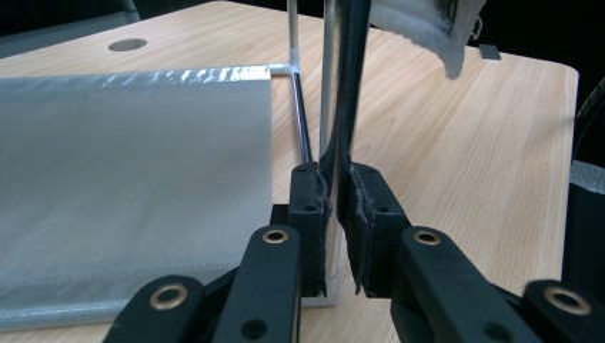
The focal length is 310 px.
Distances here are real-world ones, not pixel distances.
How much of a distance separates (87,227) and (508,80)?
1.339 feet

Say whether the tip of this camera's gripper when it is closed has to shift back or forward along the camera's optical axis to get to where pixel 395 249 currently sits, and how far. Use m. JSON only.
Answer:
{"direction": "back", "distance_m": 0.039}

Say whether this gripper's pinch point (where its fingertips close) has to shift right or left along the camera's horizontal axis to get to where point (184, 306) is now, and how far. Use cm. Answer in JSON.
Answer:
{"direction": "left", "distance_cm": 2.9}

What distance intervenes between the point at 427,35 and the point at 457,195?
15.1cm

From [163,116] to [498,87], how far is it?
1.113 ft

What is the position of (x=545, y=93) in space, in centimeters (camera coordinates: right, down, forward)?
(24.7, -8.0, 31.3)

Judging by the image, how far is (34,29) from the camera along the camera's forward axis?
4.287 feet

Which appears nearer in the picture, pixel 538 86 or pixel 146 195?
pixel 146 195

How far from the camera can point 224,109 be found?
29.2cm

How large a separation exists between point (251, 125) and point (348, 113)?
0.204m

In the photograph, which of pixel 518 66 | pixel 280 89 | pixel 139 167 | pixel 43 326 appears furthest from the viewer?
pixel 518 66

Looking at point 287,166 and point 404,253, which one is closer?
point 404,253

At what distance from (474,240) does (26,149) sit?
1.097 feet

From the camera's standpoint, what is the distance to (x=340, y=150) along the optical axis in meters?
0.084

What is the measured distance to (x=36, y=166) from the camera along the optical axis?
0.758 ft

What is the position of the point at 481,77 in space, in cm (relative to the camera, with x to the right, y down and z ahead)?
(19.9, -10.5, 34.2)

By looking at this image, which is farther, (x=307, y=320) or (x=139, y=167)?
(x=139, y=167)

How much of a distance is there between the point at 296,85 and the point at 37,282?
0.253 metres

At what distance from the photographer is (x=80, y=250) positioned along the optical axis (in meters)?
0.175

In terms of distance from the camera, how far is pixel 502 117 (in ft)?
0.916

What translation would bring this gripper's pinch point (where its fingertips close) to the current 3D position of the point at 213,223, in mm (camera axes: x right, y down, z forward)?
(-64, 24, 76)

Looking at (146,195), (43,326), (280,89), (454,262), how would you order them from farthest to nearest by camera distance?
(280,89), (146,195), (43,326), (454,262)

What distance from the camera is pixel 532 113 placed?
0.285 meters

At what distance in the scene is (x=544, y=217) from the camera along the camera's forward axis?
19.1cm

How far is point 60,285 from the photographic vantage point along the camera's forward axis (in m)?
0.160

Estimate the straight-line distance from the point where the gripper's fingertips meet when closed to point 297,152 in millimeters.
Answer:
132

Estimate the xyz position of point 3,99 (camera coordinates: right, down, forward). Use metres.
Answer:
(-0.301, -0.073, 0.309)
